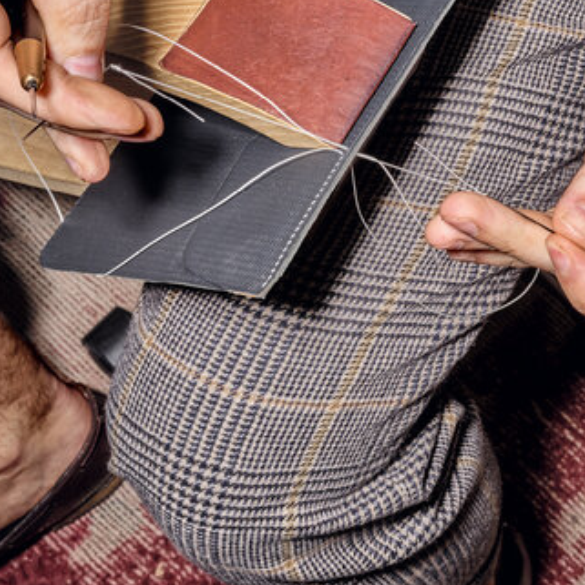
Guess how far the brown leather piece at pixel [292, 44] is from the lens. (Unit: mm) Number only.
654

